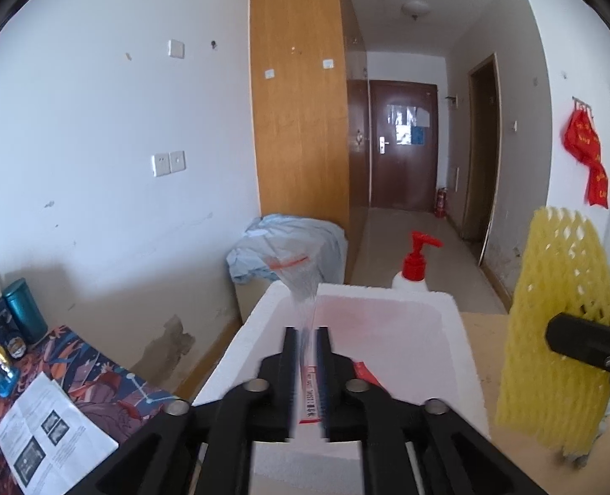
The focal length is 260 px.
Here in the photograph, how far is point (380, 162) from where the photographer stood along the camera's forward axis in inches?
144.68

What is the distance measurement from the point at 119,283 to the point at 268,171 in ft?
3.783

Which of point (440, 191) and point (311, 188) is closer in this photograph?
point (311, 188)

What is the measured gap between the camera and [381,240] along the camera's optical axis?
2.773 meters

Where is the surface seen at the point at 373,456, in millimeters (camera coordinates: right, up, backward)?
(16, -48, -44)

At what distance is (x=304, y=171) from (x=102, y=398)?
1.500 meters

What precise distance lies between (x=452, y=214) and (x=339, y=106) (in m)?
2.601

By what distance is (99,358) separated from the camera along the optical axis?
1.090 feet

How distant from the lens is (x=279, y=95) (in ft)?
4.545

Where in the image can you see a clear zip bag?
(303,287)

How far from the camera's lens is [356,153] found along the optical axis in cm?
181.9

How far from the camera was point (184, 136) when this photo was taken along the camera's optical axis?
0.963 metres

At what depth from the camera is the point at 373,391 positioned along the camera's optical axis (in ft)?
0.226

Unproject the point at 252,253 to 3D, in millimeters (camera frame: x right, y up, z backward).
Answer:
(-272, -30, -1324)

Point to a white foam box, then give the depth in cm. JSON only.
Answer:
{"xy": [459, 354], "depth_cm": 14.8}

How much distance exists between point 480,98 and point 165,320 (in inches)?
129.73

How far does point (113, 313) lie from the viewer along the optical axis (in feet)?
2.213

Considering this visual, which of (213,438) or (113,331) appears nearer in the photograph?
(213,438)

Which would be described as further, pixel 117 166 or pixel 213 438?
pixel 117 166

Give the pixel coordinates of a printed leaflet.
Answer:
[51,433]
